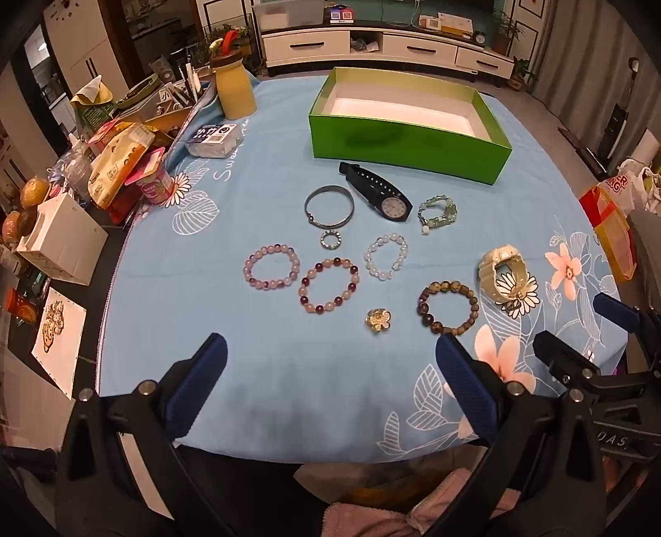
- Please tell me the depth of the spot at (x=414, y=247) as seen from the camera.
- About 10.6 in
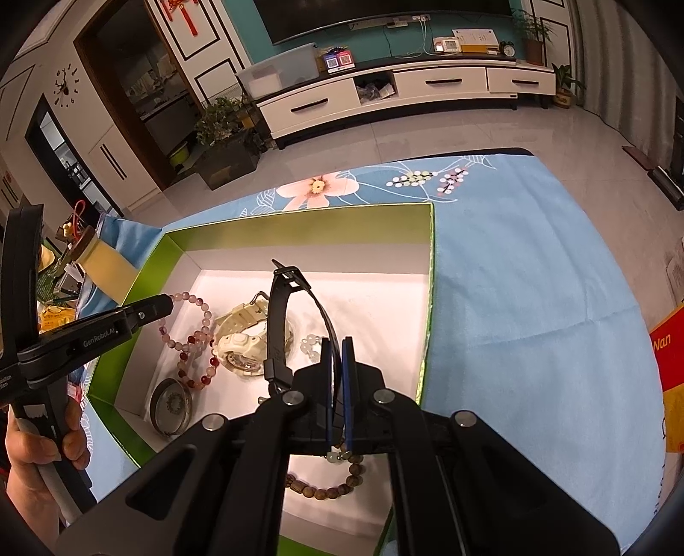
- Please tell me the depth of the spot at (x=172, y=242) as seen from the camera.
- About 10.1 in
